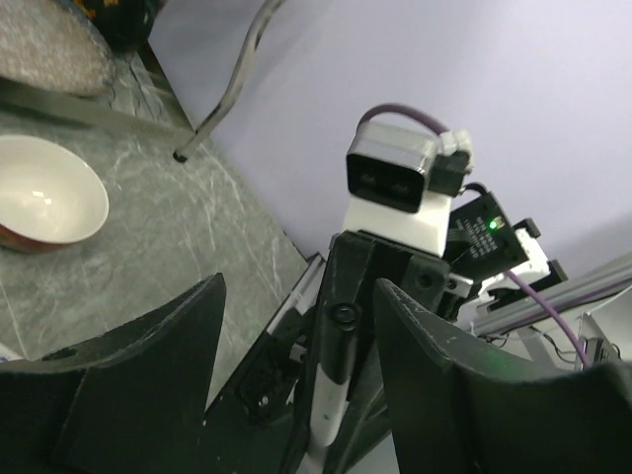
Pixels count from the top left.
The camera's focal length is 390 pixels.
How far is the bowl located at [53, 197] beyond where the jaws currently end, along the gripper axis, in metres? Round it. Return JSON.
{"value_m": 0.20}
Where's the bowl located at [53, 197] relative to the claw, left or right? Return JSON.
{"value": "left"}
